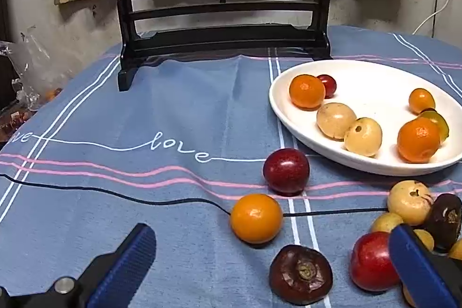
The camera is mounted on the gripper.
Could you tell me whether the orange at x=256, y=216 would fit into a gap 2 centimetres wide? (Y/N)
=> N
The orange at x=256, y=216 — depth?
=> About 19.6 centimetres
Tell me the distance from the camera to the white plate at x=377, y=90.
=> About 40.0 centimetres
